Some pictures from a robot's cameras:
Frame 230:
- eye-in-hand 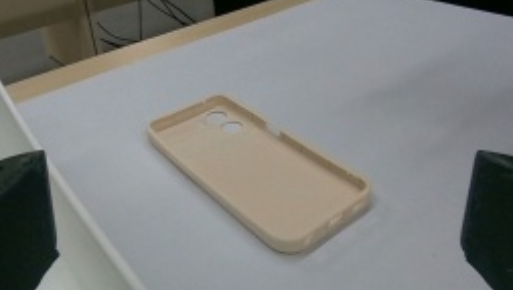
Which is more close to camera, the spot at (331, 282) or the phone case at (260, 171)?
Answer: The nearer one is the spot at (331, 282).
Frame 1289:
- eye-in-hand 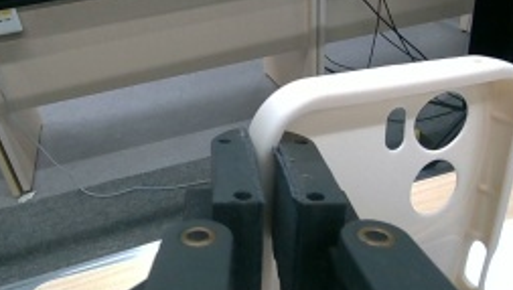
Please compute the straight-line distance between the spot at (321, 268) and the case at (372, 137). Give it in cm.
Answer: Somewhere around 7 cm.
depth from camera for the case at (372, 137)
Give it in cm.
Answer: Approximately 14 cm.
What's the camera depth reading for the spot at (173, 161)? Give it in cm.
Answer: Approximately 167 cm.
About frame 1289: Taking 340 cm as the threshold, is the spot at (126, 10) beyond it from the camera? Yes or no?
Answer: No.
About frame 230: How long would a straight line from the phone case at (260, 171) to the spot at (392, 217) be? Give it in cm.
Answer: Around 9 cm.
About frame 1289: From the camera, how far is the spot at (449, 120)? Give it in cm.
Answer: It's 176 cm away.
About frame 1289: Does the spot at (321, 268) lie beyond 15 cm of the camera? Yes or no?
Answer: No.
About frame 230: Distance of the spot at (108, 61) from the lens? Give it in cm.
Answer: Somewhere near 53 cm.
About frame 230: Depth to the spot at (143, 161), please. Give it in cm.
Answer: Approximately 33 cm.
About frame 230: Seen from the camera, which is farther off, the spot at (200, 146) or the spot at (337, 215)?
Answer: The spot at (200, 146), I'd say.
